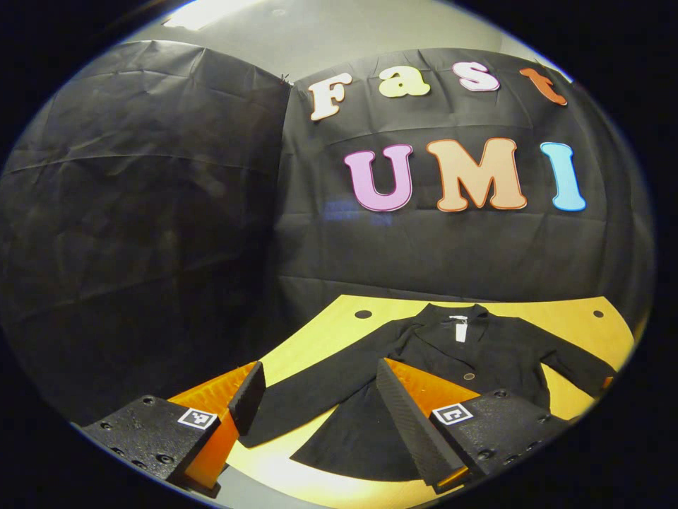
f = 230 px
Prompt: The spot at pixel (x=149, y=279) and the white tag at (x=461, y=330): distance?
(a) 127.0 centimeters (b) 198.2 centimeters (c) 81.4 centimeters (d) 309.3 centimeters
Response: c

Prompt: Tell me which of the white tag at (x=461, y=330) and the spot at pixel (x=267, y=240) is more distant from the lens.
(a) the white tag at (x=461, y=330) (b) the spot at pixel (x=267, y=240)
Response: b

Prompt: Which lies at a shorter distance from the camera: the spot at pixel (x=405, y=185) or the spot at pixel (x=484, y=384)?
(a) the spot at pixel (x=405, y=185) (b) the spot at pixel (x=484, y=384)
Response: b

Prompt: Seen from the camera, which is farther off, the spot at pixel (x=149, y=279) or the spot at pixel (x=290, y=246)?
(a) the spot at pixel (x=149, y=279) (b) the spot at pixel (x=290, y=246)
Response: b

